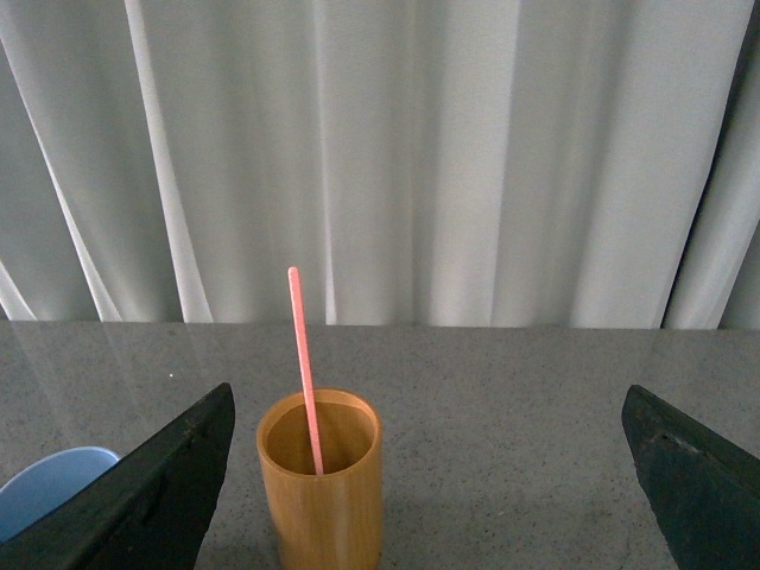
[INFO] in-plane offset from the gripper axis to the blue cup: 23.1 cm to the left, then 20.4 cm down
[INFO] fingers to the blue cup forward along the tool axis: 14.0 cm
